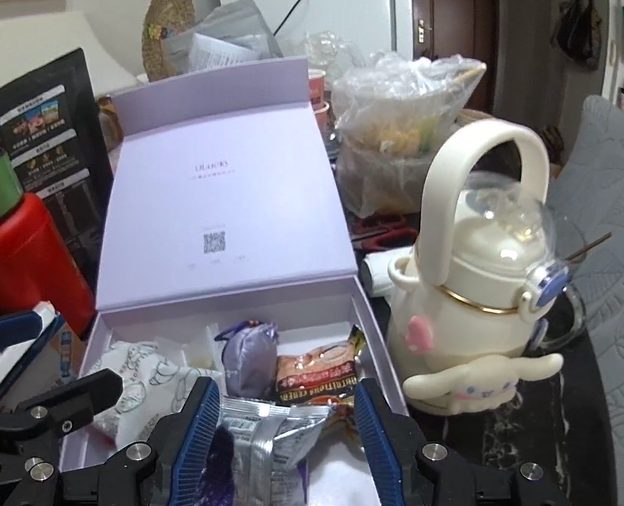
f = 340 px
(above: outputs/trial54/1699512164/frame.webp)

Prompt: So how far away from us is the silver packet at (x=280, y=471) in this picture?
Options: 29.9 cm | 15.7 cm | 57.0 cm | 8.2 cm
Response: 15.7 cm

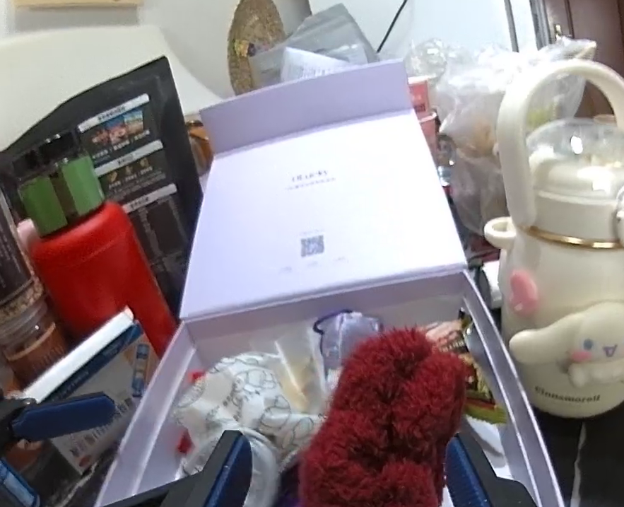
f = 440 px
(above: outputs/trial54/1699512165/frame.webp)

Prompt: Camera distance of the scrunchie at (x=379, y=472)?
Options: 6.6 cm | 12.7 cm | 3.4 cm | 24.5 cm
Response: 12.7 cm

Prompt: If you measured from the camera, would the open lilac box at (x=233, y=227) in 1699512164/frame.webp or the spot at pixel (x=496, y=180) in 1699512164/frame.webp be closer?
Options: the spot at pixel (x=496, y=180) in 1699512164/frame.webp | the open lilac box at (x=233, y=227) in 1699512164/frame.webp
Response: the spot at pixel (x=496, y=180) in 1699512164/frame.webp

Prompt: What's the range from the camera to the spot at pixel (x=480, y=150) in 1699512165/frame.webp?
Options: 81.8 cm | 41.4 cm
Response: 41.4 cm

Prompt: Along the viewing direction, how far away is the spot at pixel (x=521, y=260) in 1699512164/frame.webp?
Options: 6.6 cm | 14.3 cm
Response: 14.3 cm

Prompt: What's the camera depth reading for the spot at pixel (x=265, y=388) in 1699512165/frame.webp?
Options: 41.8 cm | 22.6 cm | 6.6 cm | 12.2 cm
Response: 22.6 cm

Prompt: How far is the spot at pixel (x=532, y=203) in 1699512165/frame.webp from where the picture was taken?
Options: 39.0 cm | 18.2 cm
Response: 18.2 cm

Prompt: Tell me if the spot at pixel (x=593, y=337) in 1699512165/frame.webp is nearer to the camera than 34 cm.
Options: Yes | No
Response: Yes

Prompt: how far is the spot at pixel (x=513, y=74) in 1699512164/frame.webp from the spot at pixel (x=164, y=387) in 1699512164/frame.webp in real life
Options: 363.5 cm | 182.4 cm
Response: 363.5 cm

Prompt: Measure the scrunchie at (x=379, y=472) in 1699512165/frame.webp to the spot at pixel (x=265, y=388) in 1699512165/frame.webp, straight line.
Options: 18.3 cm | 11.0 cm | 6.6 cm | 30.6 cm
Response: 11.0 cm

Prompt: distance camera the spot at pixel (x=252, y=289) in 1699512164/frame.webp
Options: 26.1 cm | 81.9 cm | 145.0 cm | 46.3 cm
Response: 26.1 cm

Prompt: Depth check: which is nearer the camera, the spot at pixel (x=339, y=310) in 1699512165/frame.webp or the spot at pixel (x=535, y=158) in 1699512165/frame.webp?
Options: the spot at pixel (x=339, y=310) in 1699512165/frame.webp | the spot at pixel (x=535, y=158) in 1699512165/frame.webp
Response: the spot at pixel (x=535, y=158) in 1699512165/frame.webp

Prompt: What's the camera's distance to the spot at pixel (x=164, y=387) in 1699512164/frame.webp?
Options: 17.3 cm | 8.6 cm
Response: 17.3 cm

